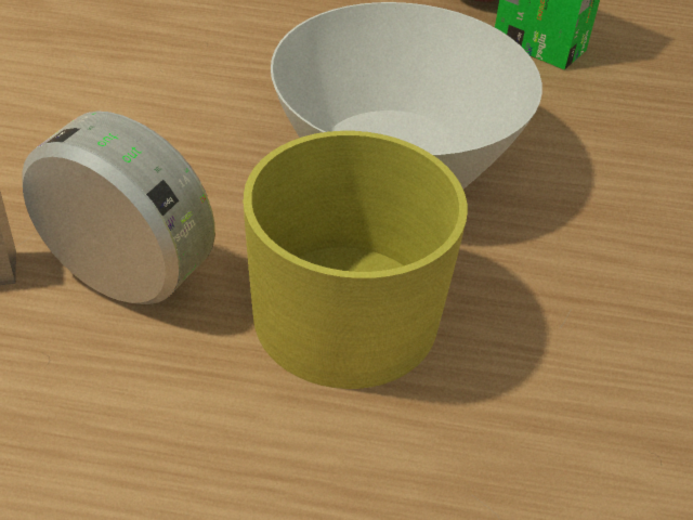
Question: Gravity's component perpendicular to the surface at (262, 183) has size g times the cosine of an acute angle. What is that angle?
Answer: 88°.

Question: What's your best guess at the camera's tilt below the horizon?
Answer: 44°.

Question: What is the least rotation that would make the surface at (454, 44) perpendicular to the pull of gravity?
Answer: 67°.

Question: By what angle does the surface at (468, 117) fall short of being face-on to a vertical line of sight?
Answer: 61°.

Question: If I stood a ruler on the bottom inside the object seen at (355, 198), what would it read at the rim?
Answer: 66 millimetres.

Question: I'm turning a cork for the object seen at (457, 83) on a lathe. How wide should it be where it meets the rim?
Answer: 137 millimetres.

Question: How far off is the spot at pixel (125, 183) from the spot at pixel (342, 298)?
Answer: 99 millimetres.

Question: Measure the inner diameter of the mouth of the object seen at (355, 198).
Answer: 86 millimetres.

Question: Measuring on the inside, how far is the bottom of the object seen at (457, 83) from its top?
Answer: 55 millimetres.

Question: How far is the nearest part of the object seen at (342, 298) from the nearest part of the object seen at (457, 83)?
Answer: 5 millimetres.

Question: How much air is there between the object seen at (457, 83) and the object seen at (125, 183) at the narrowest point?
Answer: 66 millimetres.

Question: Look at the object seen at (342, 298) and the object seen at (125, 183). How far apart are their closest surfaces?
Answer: 16 millimetres.

